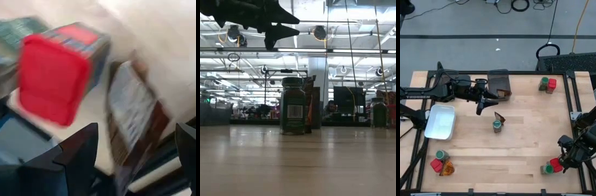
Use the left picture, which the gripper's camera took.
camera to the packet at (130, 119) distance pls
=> approximately 12 cm
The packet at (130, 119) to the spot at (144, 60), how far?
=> approximately 9 cm
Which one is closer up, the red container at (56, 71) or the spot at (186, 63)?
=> the red container at (56, 71)
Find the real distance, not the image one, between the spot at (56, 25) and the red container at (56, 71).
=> approximately 9 cm
